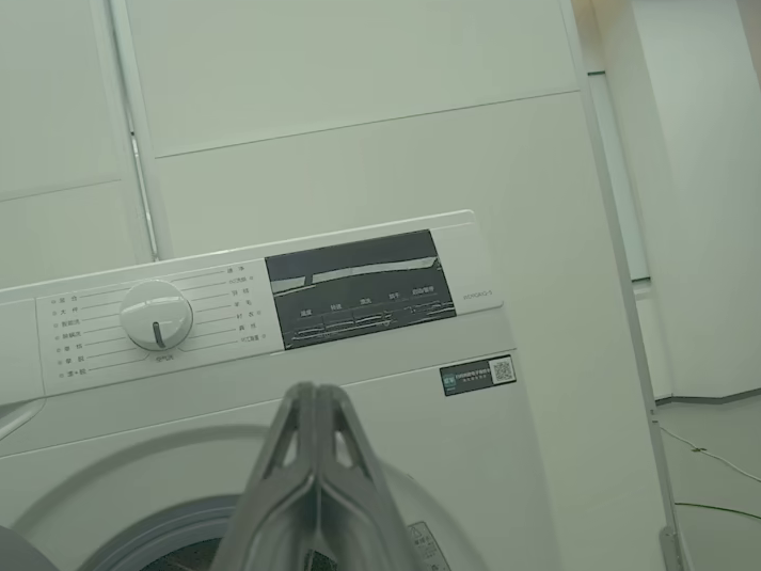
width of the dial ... 5.2 cm.
